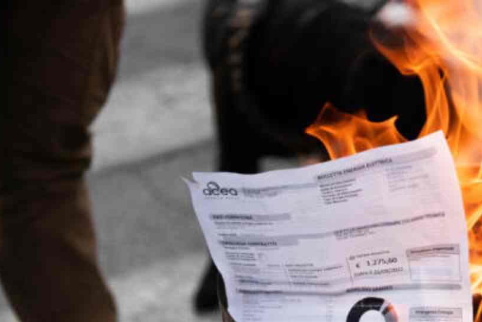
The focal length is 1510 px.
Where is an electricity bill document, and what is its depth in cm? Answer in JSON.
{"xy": [350, 263], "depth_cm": 129.4}
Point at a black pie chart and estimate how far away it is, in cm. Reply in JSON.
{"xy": [357, 319], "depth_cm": 129.6}
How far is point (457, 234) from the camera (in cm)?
127.3
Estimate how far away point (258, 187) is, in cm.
128.5
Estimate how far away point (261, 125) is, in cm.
213.9
